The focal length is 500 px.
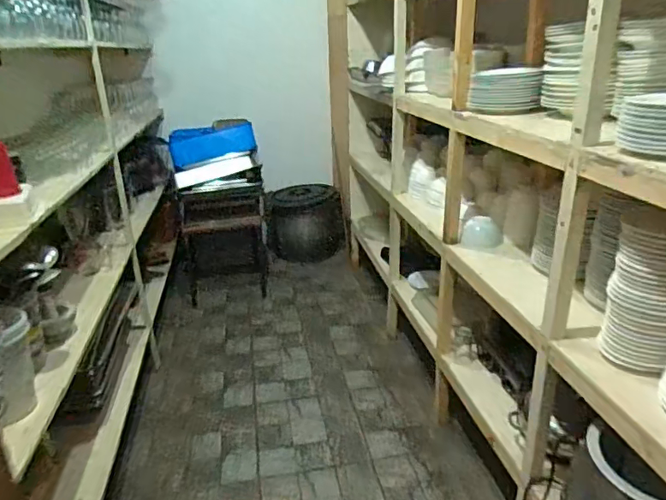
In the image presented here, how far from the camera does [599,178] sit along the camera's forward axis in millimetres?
979

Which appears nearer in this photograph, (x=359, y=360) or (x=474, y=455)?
(x=474, y=455)

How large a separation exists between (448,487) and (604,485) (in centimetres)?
86.1

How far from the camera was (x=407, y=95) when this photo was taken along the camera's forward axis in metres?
2.295

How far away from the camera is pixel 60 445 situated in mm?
1672

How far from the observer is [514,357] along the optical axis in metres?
1.724

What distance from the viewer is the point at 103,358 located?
1.919m

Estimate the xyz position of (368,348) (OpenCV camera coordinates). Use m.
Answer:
(0.187, 0.517, 2.663)

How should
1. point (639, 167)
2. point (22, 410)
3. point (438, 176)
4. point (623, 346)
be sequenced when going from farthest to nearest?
point (438, 176)
point (22, 410)
point (623, 346)
point (639, 167)

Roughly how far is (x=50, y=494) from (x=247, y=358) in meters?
1.226

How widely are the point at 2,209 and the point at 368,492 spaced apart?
1.468 m

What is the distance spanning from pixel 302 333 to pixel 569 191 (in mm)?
2089

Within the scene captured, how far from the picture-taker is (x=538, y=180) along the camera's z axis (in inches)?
71.05

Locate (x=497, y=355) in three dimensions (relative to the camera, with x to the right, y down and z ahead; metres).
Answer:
(0.585, 0.375, 1.791)

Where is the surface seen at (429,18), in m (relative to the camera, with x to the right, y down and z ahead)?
(0.449, -1.081, 2.356)

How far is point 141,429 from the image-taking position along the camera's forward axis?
2177 mm

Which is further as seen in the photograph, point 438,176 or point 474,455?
point 438,176

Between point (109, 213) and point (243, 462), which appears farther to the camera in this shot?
point (109, 213)

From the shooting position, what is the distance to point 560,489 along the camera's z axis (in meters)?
1.186

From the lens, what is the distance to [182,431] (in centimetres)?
217.2

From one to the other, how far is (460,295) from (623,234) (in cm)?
90.2

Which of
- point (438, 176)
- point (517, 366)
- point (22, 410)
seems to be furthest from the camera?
point (438, 176)

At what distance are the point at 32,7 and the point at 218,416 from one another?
1712 mm
